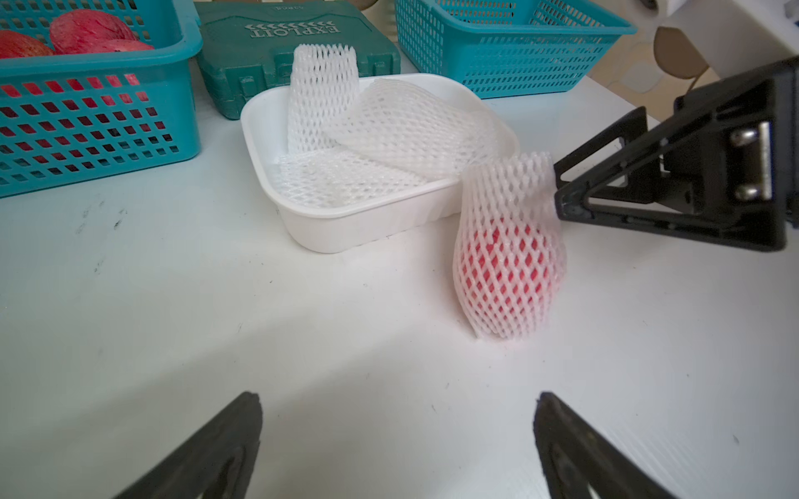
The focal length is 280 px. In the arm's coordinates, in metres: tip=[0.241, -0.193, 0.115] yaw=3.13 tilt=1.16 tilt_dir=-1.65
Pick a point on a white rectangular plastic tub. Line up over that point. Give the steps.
White rectangular plastic tub: pixel (328, 229)
Where the gripper would land: (371, 443)
Error right in the image ~ -0.044 m
Error up in the image ~ 0.127 m
Image right, in the arm's axes = (cos(yaw), sin(yaw)) = (cos(3.13), sin(3.13)) = (-1.000, 0.012)
Image up, in the arm's axes = (-sin(yaw), cos(yaw)) = (-0.012, -1.000)
Move = error right * image right + error up * image up = -0.044 * (-1.000, 0.012) + 0.127 * (-0.012, -1.000) = (0.042, -0.128) m
New position = tip + move = (0.241, -0.193) + (0.042, -0.128) = (0.283, -0.321) m
Length of the move = sqrt(0.042**2 + (-0.128)**2) = 0.135 m
Lined up to begin with (within 0.02 m)? 0.135 >= 0.02, so no
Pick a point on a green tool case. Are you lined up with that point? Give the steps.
Green tool case: pixel (254, 35)
Where the gripper would land: (371, 443)
Error right in the image ~ -0.174 m
Error up in the image ~ 0.386 m
Image right, in the arm's axes = (cos(yaw), sin(yaw)) = (cos(3.13), sin(3.13)) = (-1.000, 0.012)
Image up, in the arm's axes = (-sin(yaw), cos(yaw)) = (-0.012, -1.000)
Move = error right * image right + error up * image up = -0.174 * (-1.000, 0.012) + 0.386 * (-0.012, -1.000) = (0.169, -0.388) m
New position = tip + move = (0.241, -0.193) + (0.169, -0.388) = (0.410, -0.581) m
Length of the move = sqrt(0.169**2 + (-0.388)**2) = 0.423 m
Lined up (within 0.02 m)? 0.423 >= 0.02, so no
